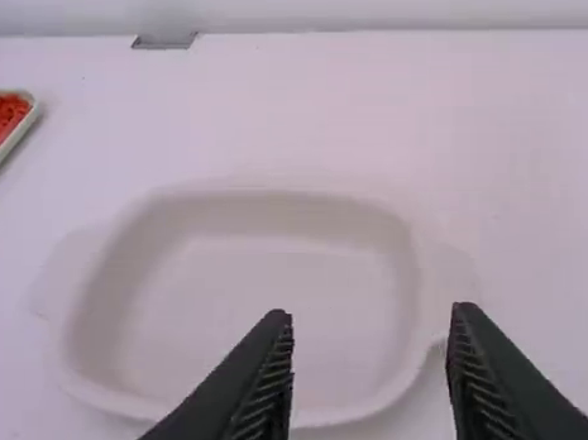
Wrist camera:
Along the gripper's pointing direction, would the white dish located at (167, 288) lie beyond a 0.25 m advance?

No.

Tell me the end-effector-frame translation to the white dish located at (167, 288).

The gripper should go 127 mm to the left, 137 mm down and 168 mm forward.

